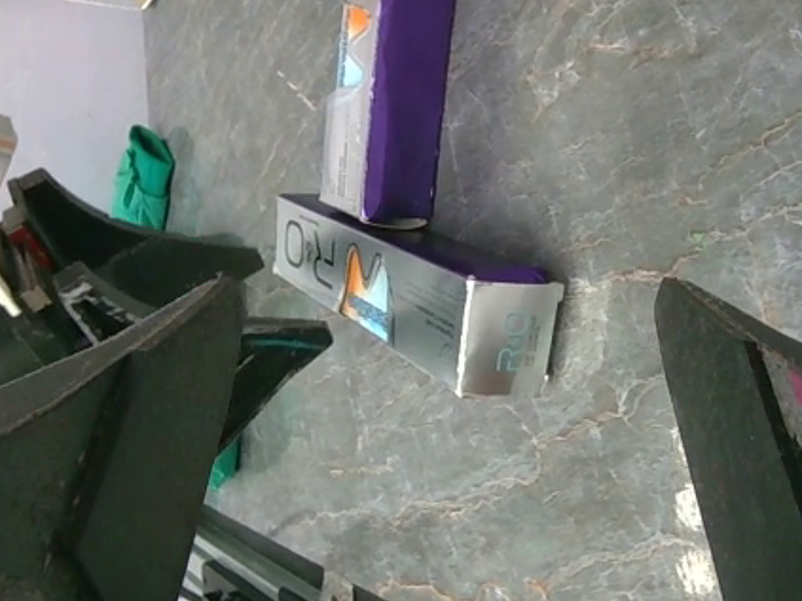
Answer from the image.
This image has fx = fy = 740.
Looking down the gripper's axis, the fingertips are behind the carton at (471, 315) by 6.7 cm.
